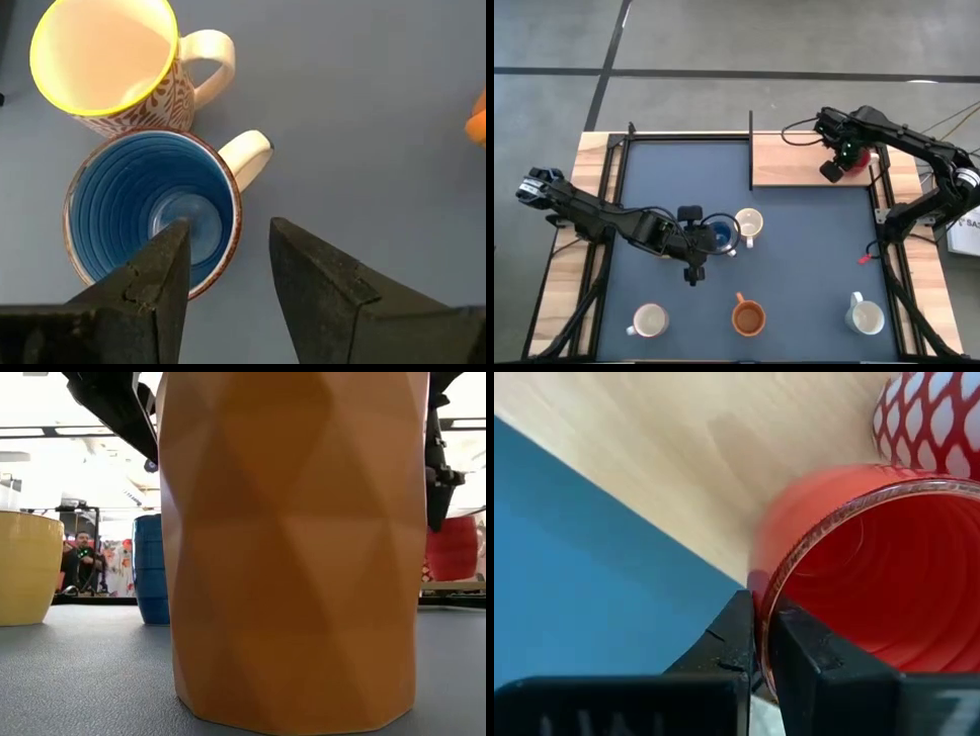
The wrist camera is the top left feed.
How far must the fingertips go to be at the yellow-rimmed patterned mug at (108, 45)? Measured at the fingertips, my distance to the yellow-rimmed patterned mug at (108, 45) is 167 millimeters.
